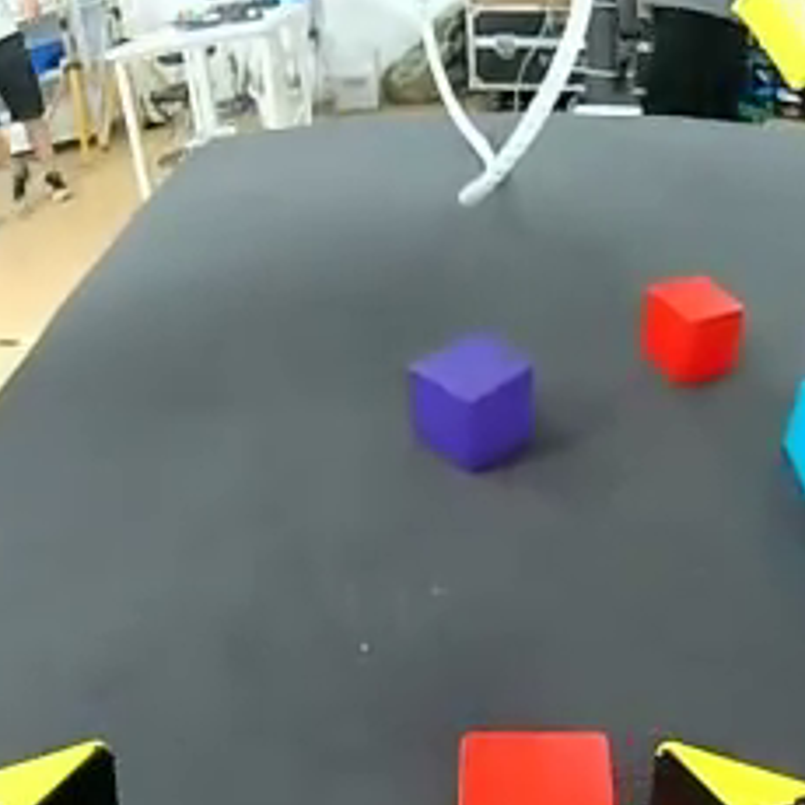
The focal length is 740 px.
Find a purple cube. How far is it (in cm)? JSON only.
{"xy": [470, 390], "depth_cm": 23.1}
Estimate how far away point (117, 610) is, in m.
0.211
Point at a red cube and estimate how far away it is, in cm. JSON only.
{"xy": [533, 785], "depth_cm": 13.2}
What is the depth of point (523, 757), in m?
0.137
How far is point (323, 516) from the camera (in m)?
0.236
